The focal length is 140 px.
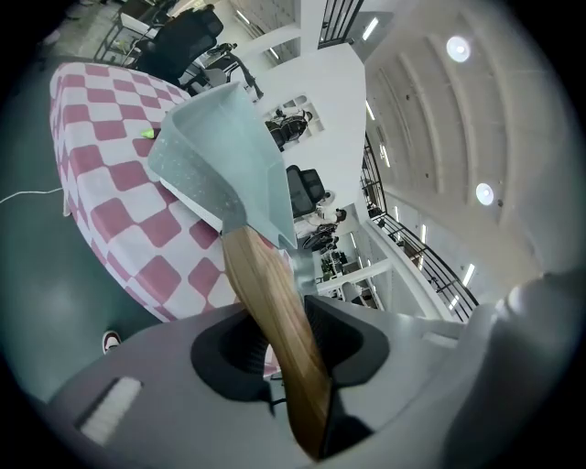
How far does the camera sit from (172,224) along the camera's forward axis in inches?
10.09

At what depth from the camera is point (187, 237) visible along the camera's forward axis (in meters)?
0.283

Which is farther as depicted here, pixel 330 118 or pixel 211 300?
pixel 330 118

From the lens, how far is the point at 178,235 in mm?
262

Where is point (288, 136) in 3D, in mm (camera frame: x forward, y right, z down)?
(1959, -9, -1537)

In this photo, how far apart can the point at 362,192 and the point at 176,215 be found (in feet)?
18.813

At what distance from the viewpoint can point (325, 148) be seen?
2982 mm

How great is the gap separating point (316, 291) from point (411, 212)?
235.05 inches

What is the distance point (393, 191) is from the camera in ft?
21.219

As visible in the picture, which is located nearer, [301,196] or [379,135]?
[301,196]

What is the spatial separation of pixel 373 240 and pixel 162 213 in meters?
5.574

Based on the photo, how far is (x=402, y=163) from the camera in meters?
5.584

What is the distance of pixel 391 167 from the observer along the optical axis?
21.565ft

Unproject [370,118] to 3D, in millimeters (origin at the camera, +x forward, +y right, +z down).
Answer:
(5319, 4179, -5902)

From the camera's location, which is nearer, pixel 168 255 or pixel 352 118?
pixel 168 255

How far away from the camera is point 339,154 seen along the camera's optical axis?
3.054m

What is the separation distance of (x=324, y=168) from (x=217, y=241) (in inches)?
137.27

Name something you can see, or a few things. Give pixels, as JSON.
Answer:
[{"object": "pan", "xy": [221, 157]}]
